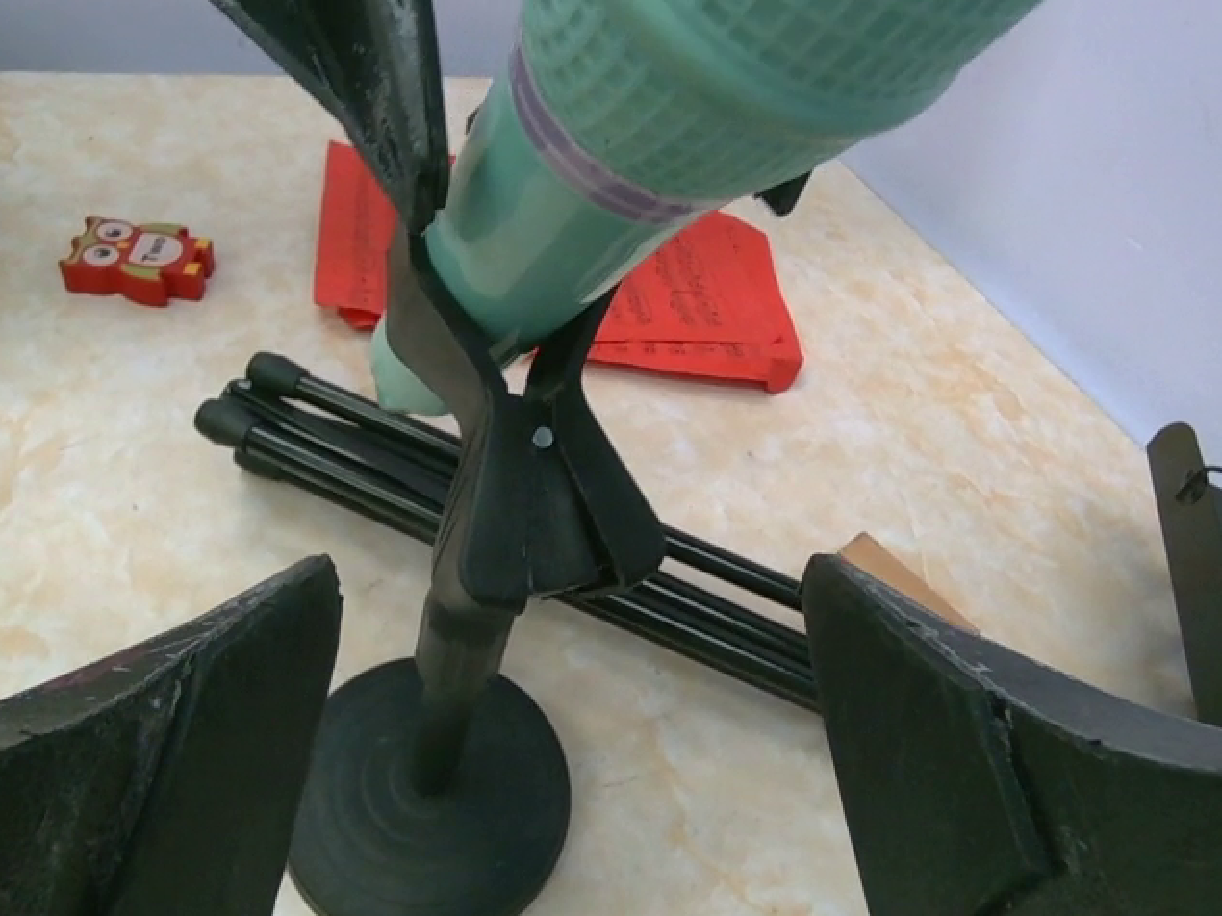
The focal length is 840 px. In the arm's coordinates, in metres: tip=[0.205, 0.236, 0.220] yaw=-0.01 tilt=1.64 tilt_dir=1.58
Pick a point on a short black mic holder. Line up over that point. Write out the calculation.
Short black mic holder: at (433, 820)
Going straight down, the gripper lands at: (571, 579)
Error right in the image ~ -0.008 m
Error up in the image ~ 0.029 m, ignoring height (the point only appears below the landing spot because of the viewpoint)
Image right, in the arm's axes = (cos(yaw), sin(yaw)) = (cos(-0.01), sin(-0.01)) = (1.000, -0.010)
Image up, in the arm's axes = (-sin(yaw), cos(yaw)) = (0.010, 1.000)
Move = error right * image right + error up * image up = -0.008 * (1.000, -0.010) + 0.029 * (0.010, 1.000) = (-0.008, 0.029) m
New position = tip + move = (0.205, 0.236) + (-0.008, 0.029) = (0.197, 0.265) m
Length of the move = sqrt((-0.008)**2 + 0.029**2) = 0.030 m
Lined up already (within 0.02 m)? 0.030 >= 0.02, so no
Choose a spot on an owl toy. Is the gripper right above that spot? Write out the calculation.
Owl toy: at (137, 262)
Going straight down, the gripper lands at: (571, 579)
Error right in the image ~ -0.209 m
Error up in the image ~ 0.307 m
Image right, in the arm's axes = (cos(yaw), sin(yaw)) = (cos(-0.01), sin(-0.01)) = (1.000, -0.010)
Image up, in the arm's axes = (-sin(yaw), cos(yaw)) = (0.010, 1.000)
Move = error right * image right + error up * image up = -0.209 * (1.000, -0.010) + 0.307 * (0.010, 1.000) = (-0.206, 0.309) m
New position = tip + move = (0.205, 0.236) + (-0.206, 0.309) = (-0.001, 0.545) m
Length of the move = sqrt((-0.206)**2 + 0.309**2) = 0.371 m
Lined up (within 0.02 m)? 0.371 >= 0.02, so no
